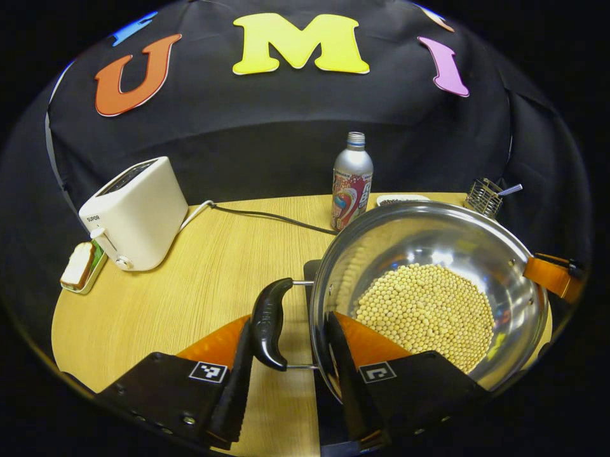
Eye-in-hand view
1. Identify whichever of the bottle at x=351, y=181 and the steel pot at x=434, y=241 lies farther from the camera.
The bottle
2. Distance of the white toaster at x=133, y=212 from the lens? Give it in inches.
About 8.7 inches
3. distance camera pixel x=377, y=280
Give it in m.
About 0.207 metres
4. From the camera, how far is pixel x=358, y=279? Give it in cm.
About 19.5 centimetres
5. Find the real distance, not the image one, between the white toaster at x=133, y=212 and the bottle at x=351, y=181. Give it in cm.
About 33.1 centimetres
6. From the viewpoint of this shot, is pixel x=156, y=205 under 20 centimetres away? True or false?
False
